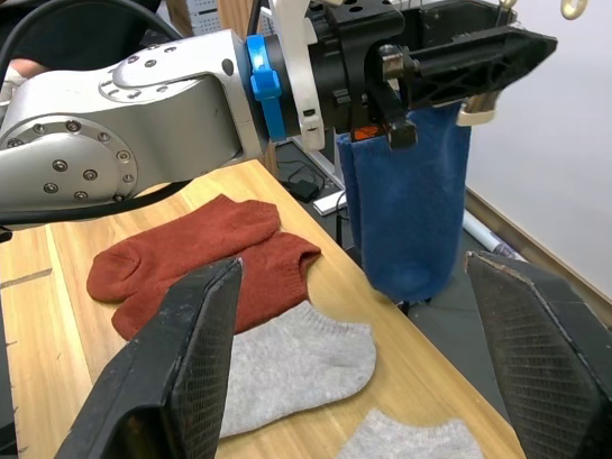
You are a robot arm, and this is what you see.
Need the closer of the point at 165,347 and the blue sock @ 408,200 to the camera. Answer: the point at 165,347
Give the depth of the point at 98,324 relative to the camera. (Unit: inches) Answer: approx. 14.8 inches
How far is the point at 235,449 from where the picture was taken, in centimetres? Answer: approx. 29.6 centimetres
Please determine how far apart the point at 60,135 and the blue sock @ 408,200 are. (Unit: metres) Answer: approx. 0.207 metres
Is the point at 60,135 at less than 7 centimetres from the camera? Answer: no
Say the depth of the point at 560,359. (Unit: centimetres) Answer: approx. 6.6 centimetres
